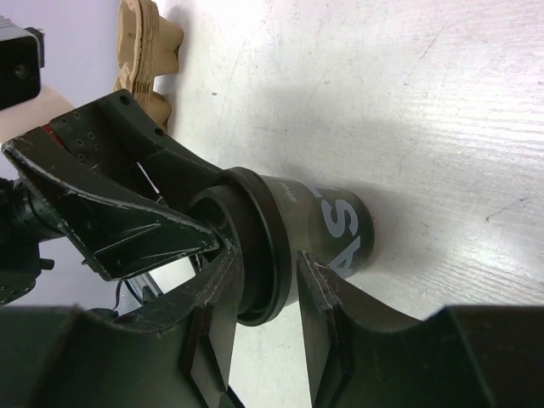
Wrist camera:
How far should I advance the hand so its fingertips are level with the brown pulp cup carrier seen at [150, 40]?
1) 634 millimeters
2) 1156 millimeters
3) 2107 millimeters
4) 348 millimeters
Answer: 4
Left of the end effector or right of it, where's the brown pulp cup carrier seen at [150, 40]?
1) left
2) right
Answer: 1
